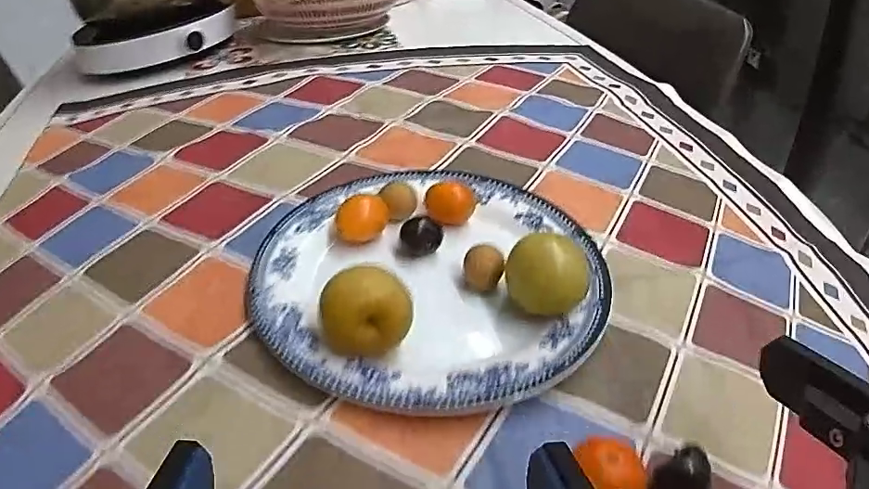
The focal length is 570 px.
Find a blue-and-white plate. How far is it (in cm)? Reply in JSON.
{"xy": [466, 354], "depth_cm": 29.8}
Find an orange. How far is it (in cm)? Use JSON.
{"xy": [610, 463], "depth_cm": 21.4}
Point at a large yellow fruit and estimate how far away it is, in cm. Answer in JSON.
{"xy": [364, 304], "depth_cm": 27.7}
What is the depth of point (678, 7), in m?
0.64
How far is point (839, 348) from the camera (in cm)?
28.8
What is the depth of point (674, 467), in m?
0.22
